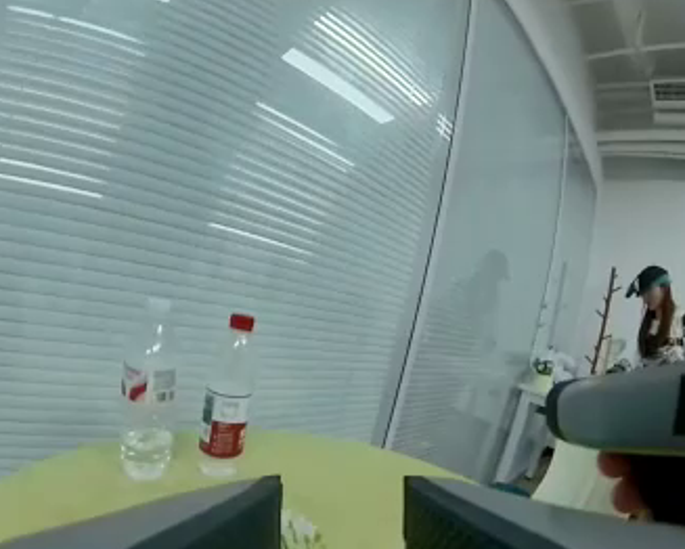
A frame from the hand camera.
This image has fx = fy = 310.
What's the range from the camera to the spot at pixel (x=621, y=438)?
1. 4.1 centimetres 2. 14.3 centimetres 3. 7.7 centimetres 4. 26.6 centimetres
3
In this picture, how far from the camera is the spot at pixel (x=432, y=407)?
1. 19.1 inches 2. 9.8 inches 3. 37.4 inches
3
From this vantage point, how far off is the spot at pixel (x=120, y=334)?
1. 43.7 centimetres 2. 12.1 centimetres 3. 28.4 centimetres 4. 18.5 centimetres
1
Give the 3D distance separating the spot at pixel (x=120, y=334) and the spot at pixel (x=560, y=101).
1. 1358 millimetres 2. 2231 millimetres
2
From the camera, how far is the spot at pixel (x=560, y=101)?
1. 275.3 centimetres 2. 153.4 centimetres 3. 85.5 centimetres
2
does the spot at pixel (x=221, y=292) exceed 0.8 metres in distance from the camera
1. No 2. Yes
1
